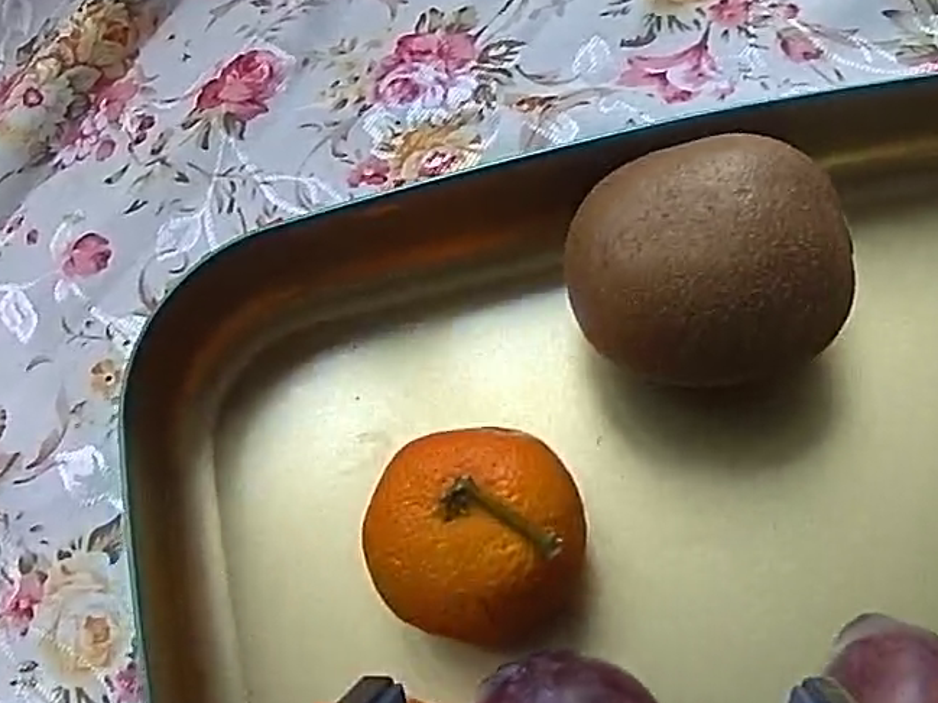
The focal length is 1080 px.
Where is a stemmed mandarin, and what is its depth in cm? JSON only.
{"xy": [473, 534], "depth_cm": 19.5}
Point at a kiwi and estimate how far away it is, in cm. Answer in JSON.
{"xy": [708, 261], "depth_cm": 20.1}
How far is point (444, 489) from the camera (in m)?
0.20
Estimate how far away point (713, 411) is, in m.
0.23
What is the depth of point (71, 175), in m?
0.27
